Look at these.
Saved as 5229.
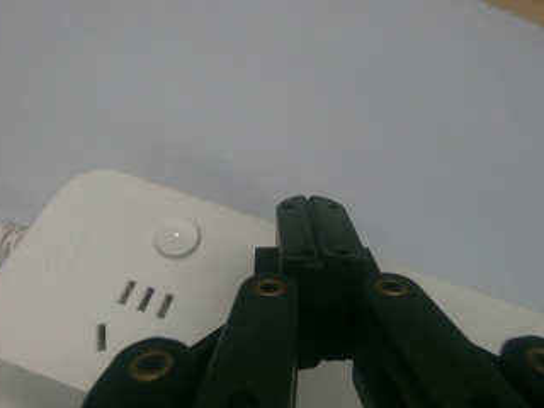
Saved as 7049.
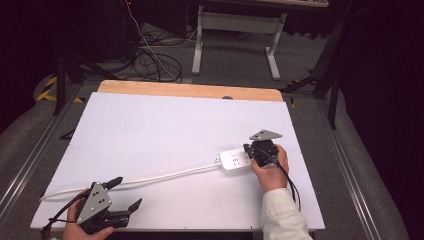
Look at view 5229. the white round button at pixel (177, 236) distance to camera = 120 millimeters.
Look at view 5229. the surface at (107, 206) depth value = 124 millimeters.
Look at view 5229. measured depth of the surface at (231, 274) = 118 millimeters.
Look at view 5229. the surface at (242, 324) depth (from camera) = 61 millimeters.
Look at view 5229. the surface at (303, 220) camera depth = 93 millimeters.
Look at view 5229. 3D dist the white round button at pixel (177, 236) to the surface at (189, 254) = 7 millimeters.
